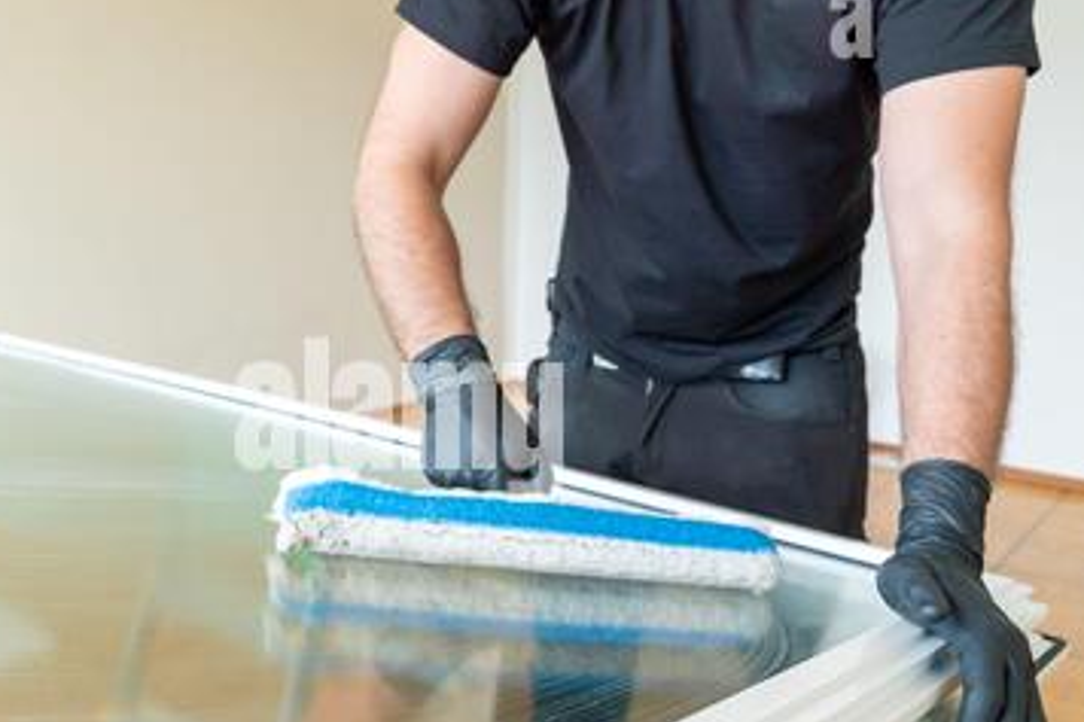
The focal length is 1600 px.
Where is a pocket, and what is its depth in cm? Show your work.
Pixel: (805, 391)
Opposite edges: (735, 406), (860, 379)
Size in the image = sqrt((860 - 735)^2 + (406 - 379)^2) = 128 px
Physical size ≈ 13.6 cm
Depth = focal length * physical size / size in the image = 1600 * 13.6 / 128 = 170.0 cm
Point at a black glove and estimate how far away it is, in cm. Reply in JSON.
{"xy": [966, 626], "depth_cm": 104.3}
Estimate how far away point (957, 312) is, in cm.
132.6
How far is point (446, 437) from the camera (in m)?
1.376
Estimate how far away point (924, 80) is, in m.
1.395
